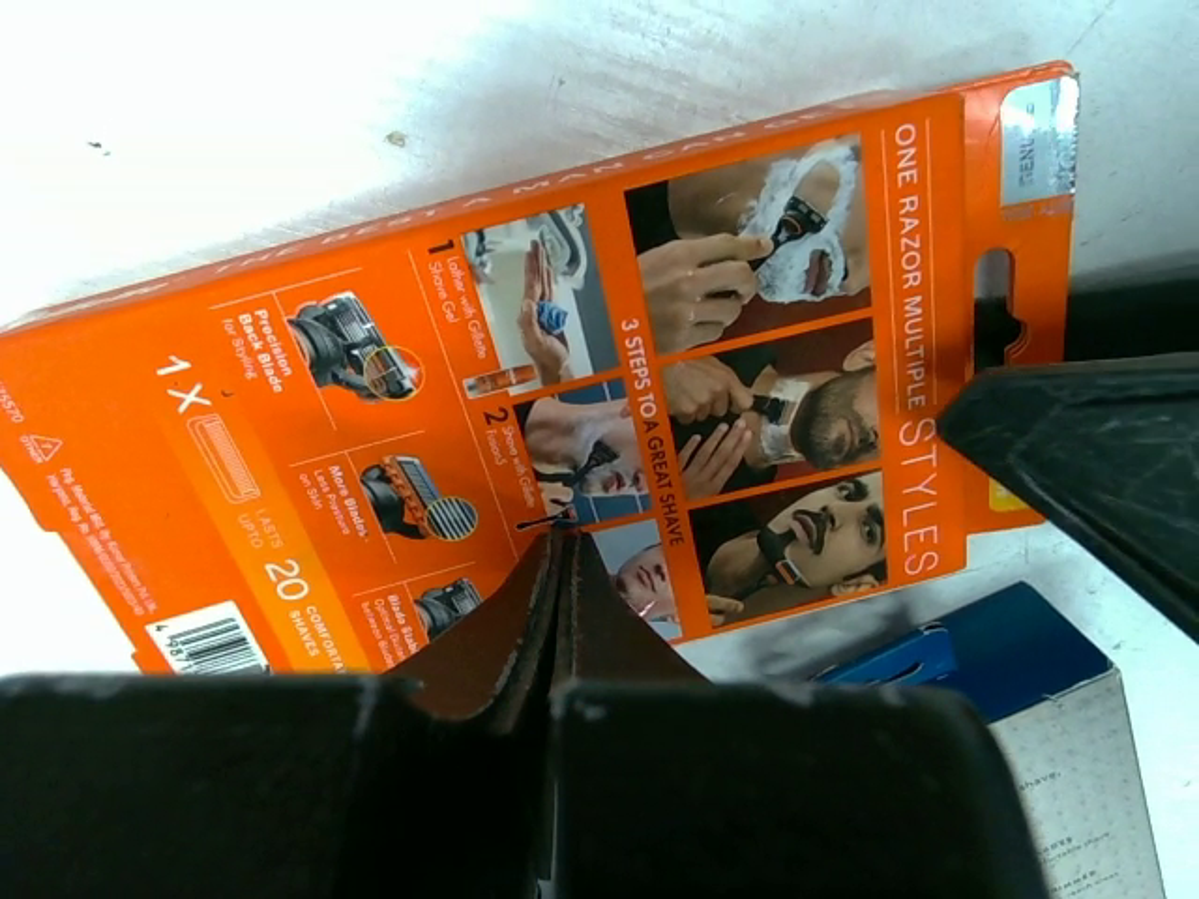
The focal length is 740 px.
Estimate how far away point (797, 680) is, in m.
0.209
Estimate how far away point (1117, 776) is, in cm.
18.4
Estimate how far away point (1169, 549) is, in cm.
10.9
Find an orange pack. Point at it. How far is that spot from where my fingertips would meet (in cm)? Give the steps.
Where the fingertips would meet: at (570, 543), depth ≈ 14.9 cm
Orange pack: at (688, 351), depth ≈ 13.2 cm
Forward = object depth - fingertip depth = 13.2 - 14.9 = -1.7 cm
Right of the fingertips ≈ 2.2 cm
Down from the fingertips ≈ -3.6 cm
Straight-line distance = sqrt(forward^2 + right^2 + down^2) = sqrt((-1.7)^2 + 2.2^2 + (-3.6)^2) = 4.5 cm
